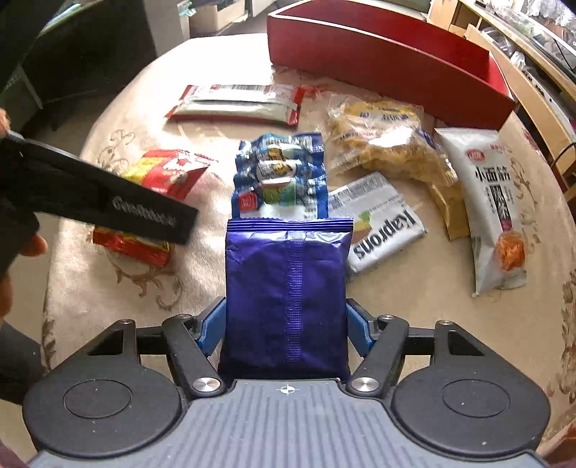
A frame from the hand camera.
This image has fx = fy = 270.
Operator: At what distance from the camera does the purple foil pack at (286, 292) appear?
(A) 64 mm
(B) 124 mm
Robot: B
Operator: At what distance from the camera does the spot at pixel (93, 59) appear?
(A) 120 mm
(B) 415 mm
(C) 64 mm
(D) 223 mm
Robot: B
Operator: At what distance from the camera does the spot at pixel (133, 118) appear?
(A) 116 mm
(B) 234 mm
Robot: B
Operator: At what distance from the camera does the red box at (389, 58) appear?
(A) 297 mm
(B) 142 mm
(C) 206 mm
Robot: C
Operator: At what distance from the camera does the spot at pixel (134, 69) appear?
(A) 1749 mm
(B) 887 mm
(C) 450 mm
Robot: C
